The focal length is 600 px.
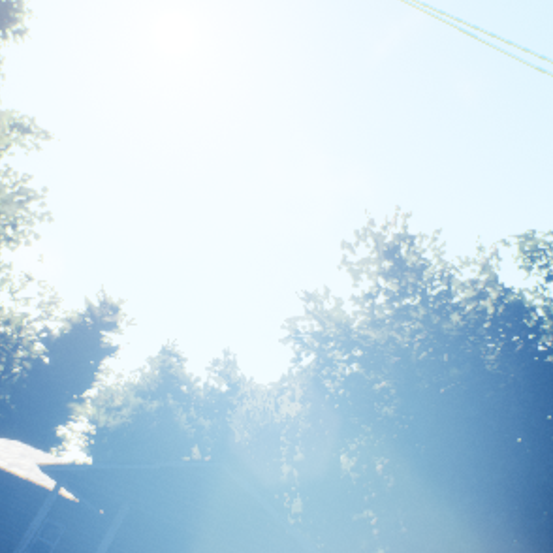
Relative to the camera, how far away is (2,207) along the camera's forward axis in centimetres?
4296

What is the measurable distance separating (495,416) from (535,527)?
5.94 meters

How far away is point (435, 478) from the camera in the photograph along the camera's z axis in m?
30.9

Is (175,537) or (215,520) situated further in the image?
(175,537)

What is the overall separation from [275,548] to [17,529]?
495 inches

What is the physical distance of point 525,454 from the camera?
30796 mm

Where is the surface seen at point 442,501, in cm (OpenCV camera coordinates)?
(837, 1148, 2943)

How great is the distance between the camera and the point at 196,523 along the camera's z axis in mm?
17036

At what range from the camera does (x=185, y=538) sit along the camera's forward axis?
18.5 metres

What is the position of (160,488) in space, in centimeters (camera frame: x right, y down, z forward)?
(-360, 665, 1793)

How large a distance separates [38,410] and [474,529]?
36952 mm

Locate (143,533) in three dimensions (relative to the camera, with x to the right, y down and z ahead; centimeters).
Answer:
(-509, 994, 2193)

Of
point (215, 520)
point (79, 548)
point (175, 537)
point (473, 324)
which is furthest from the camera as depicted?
point (473, 324)

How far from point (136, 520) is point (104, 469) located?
9.55ft

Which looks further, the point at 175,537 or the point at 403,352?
the point at 403,352

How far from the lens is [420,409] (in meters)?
29.8

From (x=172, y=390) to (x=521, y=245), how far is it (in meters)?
50.4

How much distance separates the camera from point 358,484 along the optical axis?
29.8 meters

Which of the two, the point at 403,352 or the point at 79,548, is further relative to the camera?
the point at 403,352

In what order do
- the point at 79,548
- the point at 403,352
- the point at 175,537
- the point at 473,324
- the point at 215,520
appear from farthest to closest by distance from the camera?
the point at 473,324, the point at 403,352, the point at 79,548, the point at 175,537, the point at 215,520

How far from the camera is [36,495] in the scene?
77.8 feet

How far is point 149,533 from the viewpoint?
21192 mm

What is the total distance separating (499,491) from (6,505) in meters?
24.5
